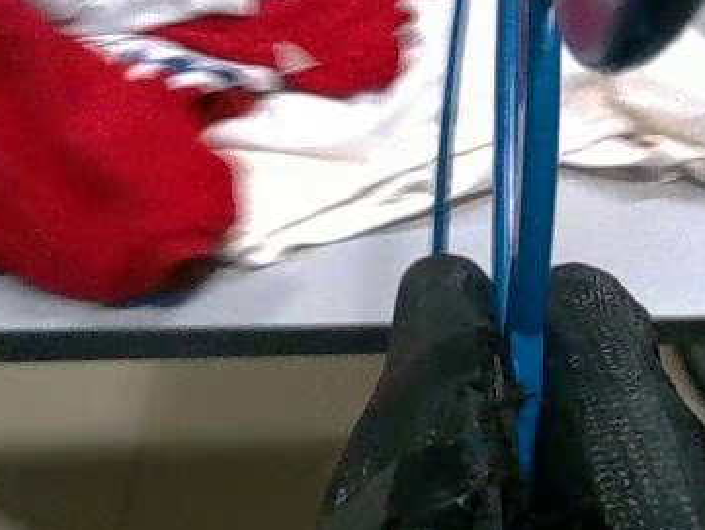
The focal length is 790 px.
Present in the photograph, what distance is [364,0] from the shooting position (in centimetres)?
47.8

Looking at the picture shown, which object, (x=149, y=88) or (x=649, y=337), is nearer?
(x=649, y=337)

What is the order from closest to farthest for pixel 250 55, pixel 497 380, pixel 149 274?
1. pixel 497 380
2. pixel 149 274
3. pixel 250 55

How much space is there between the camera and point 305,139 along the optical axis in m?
0.39

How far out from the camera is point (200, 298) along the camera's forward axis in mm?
301

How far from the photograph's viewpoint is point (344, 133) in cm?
39.3

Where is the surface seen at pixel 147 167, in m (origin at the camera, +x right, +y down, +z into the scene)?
(-0.073, -0.035, 0.296)

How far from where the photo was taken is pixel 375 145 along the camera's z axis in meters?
0.39

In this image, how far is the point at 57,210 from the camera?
29.0 cm

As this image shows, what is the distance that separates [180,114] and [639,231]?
0.683ft

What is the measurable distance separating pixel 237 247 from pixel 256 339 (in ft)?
0.15

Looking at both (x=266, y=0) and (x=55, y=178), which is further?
(x=266, y=0)

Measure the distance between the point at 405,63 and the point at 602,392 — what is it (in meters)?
0.41

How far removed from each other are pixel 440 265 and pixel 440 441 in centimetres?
2.9

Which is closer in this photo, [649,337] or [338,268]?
[649,337]

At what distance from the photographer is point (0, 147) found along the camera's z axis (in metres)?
0.30

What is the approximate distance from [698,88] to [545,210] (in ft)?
1.22

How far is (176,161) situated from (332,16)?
0.20 m

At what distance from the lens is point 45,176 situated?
29.6cm

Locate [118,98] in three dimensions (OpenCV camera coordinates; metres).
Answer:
(-0.089, -0.064, 0.314)

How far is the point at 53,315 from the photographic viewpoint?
286 mm

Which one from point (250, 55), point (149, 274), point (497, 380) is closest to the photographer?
point (497, 380)

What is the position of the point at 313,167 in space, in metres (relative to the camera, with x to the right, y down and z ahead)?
(-0.018, -0.045, 0.371)
